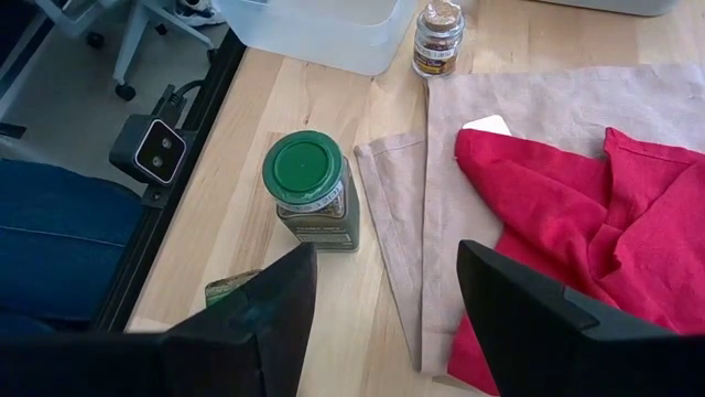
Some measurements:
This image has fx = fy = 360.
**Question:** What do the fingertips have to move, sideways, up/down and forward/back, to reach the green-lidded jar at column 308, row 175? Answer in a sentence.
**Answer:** In gripper coordinates, the offset from the fingertips to the green-lidded jar at column 308, row 175 is 3.4 cm left, 0.0 cm up and 8.6 cm forward.

